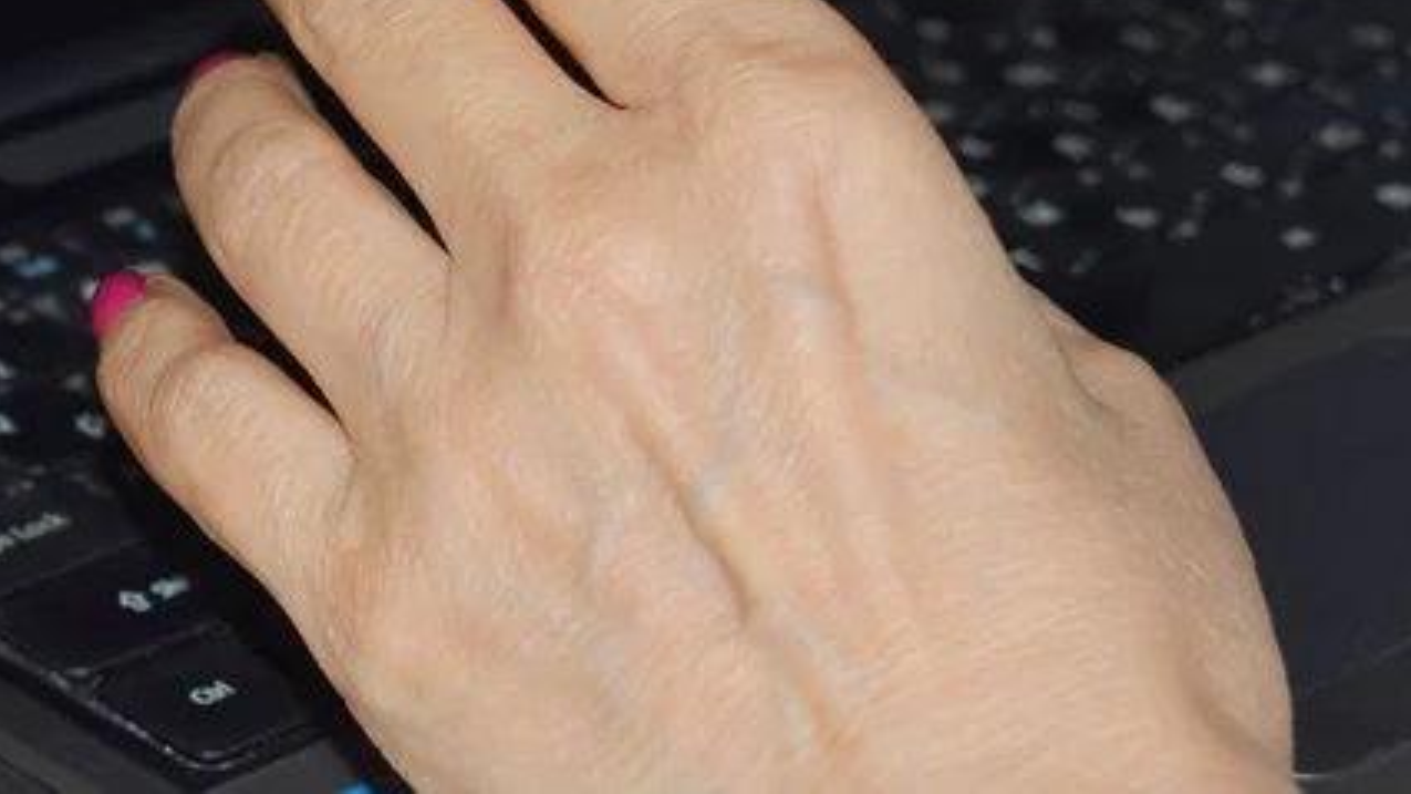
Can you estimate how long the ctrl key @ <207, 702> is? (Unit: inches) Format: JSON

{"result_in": 0.8}

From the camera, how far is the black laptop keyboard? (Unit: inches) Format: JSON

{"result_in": 25.0}

